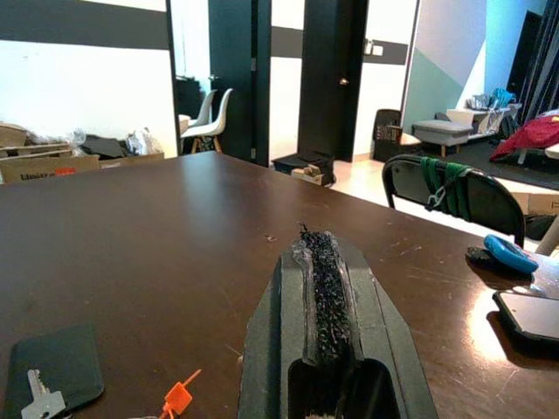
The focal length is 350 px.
<question>Relative to the surface at (293, 370), how far back does the surface at (444, 207) sit?</question>
<answer>83.8cm</answer>
<question>which one closer to camera, the surface at (347, 200) or the surface at (210, 170)?</question>
<answer>the surface at (347, 200)</answer>
<question>What is the distance between the camera and the surface at (189, 245)?</question>
<answer>50.8cm</answer>
<question>Is the separation between the surface at (500, 283) and the camera under 90cm? True or false?</question>
<answer>true</answer>
<question>please estimate depth for the surface at (129, 348)</question>
<answer>32.0cm</answer>
<question>How far is the surface at (347, 200) away from the surface at (293, 370)?</question>
<answer>64.1cm</answer>
